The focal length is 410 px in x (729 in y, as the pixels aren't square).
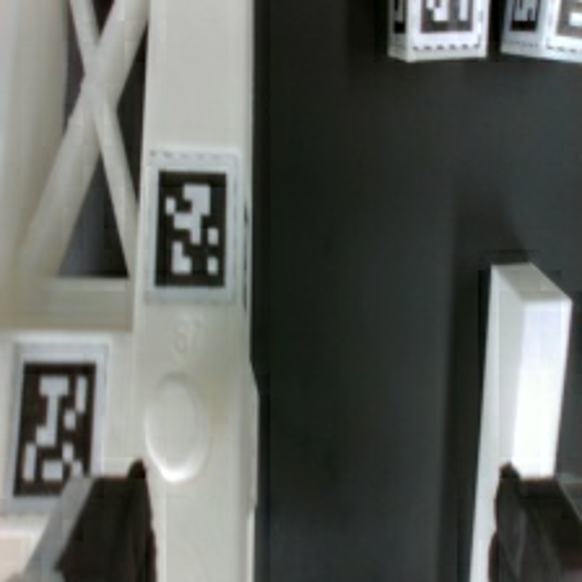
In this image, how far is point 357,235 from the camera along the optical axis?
0.200 metres

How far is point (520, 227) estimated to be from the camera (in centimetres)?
20.3

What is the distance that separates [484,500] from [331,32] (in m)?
0.159

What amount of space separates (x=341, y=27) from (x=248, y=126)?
0.072 meters

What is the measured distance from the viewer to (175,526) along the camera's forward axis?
0.362 feet

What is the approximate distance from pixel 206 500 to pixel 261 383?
0.101 m

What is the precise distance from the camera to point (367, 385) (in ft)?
0.706

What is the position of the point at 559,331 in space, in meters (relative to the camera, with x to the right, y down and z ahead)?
(0.116, 0.011, 0.180)

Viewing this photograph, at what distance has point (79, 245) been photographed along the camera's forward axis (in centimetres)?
19.5

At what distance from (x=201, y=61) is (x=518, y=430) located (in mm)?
164

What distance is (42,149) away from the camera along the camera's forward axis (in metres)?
0.144

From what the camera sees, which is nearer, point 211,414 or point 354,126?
point 211,414

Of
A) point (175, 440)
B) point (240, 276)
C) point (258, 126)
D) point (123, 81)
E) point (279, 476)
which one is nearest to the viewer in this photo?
point (175, 440)

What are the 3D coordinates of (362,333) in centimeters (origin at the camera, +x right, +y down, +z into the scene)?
(3.4, 1.4, 21.0)

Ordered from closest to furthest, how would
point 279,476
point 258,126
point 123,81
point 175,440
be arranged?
point 175,440
point 123,81
point 258,126
point 279,476

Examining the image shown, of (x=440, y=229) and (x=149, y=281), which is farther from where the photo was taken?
(x=440, y=229)

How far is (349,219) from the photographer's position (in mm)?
198

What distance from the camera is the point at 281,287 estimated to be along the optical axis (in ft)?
0.667

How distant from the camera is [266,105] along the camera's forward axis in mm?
187

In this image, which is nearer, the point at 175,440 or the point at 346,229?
the point at 175,440

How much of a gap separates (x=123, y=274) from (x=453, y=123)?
16.2cm

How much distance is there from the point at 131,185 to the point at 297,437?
11.7 cm

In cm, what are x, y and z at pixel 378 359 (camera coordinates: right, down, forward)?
(4.3, 2.1, 21.3)
